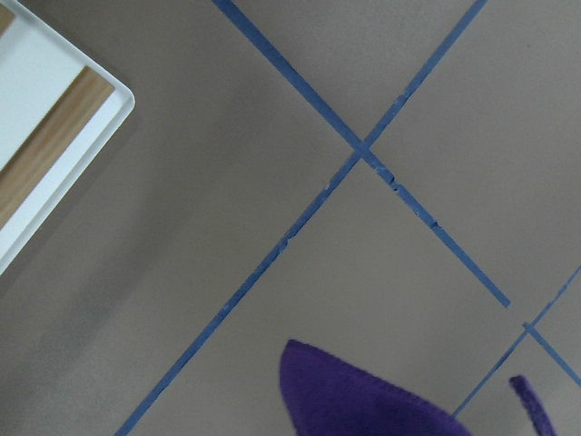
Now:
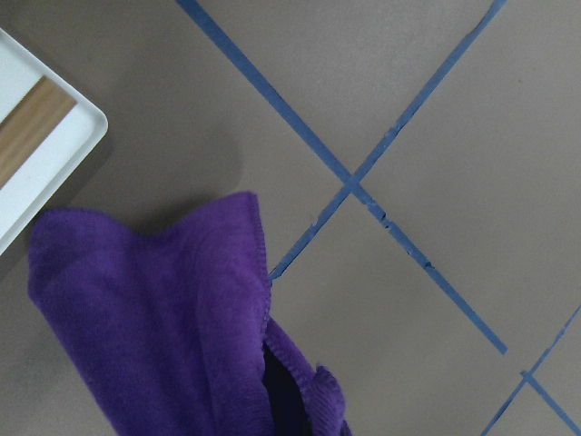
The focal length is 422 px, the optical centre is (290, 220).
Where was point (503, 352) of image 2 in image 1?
[506, 306]
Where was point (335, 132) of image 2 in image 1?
[345, 101]
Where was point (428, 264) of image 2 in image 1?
[435, 224]
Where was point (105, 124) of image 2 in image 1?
[133, 101]
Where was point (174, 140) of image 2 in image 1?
[196, 113]
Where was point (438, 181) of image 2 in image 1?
[444, 145]
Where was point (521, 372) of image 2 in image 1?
[523, 324]
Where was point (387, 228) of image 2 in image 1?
[395, 191]
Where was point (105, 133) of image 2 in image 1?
[133, 108]
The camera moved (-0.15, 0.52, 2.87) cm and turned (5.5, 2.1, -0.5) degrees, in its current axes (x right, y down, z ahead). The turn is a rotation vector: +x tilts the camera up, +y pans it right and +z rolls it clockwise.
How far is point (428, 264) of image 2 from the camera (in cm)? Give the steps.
In image 1: (435, 224)
Lens distortion: small
Corrected for the turn = (435, 224) rotated by (-5.5, -2.1, 0.5) degrees = (418, 266)
Shift in x = 418 − 428 = -10 px
Pixels from centre = 418 − 290 = 128 px
Depth = (focal length × move right − pixels from centre × move ahead) ÷ shift = (422 × (-0.15) − 128 × 2.87) ÷ (-10) = (-63.3 − 367.36) ÷ (-10) = -430.66 ÷ (-10) = 43.1 cm
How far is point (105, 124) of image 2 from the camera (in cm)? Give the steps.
In image 1: (133, 101)
Lens distortion: small
Corrected for the turn = (133, 101) rotated by (-5.5, -2.1, 0.5) degrees = (120, 141)
Shift in y = 141 − 124 = 17 px
Pixels from centre = 141 − 220 = -79 px
Depth = (focal length × move down − pixels from centre × move ahead) ÷ shift = (422 × 0.52 − (-79) × 2.87) ÷ 17 = (219.44 − (-226.73)) ÷ 17 = 446.17 ÷ 17 = 26.2 cm
